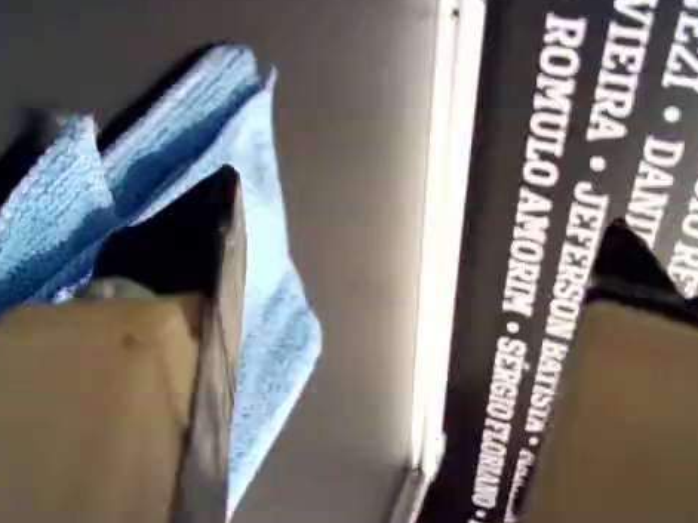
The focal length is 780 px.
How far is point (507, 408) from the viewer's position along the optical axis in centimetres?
85.8

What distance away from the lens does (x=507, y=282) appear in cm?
73.3

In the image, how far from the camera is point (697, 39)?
527mm

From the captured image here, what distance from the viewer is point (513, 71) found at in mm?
590

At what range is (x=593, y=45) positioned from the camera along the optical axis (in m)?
0.56

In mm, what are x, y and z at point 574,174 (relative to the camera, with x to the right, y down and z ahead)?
(182, -71, 630)

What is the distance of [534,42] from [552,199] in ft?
0.47

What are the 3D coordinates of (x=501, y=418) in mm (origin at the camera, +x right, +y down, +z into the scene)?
(171, 176, 872)

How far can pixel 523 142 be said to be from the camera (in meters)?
0.63

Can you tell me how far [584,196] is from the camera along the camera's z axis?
64.0 cm

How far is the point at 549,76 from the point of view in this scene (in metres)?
0.58

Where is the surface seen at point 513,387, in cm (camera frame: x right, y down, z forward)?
(17.5, 13.4, 83.0)

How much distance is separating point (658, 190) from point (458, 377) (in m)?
0.33

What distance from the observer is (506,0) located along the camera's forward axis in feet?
1.82
